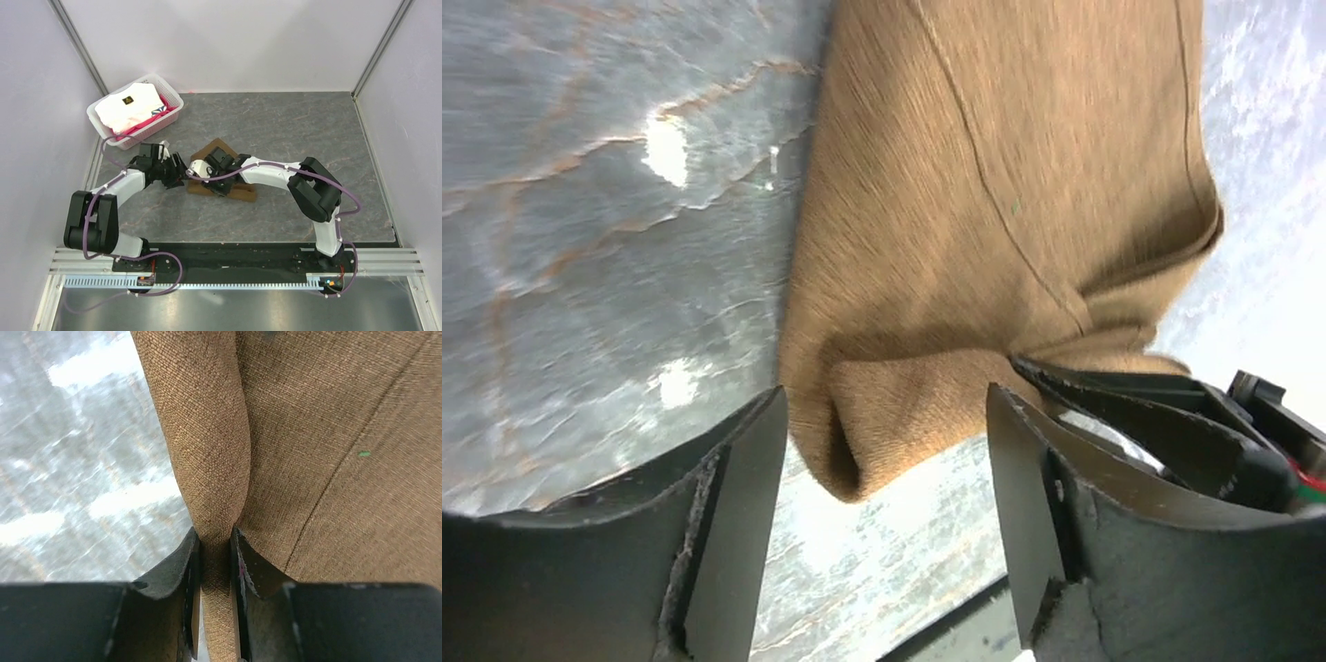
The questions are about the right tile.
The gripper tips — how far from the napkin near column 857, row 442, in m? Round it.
0.03 m
